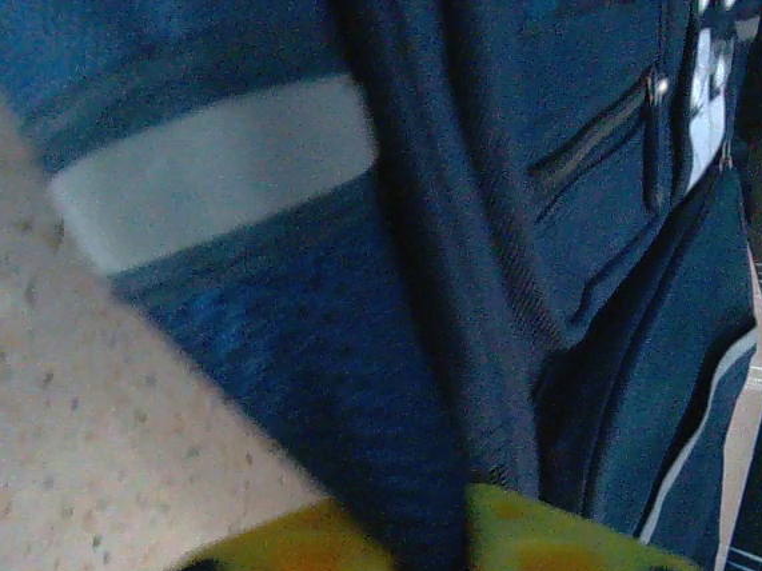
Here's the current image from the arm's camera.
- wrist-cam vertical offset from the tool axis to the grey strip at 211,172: 0.059 m up
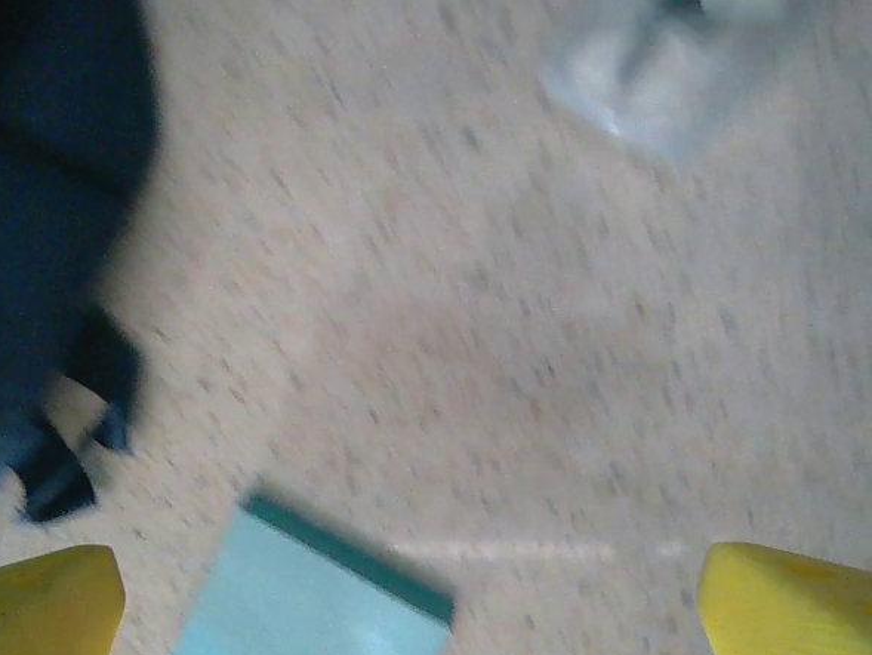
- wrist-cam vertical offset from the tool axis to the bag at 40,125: 0.060 m up
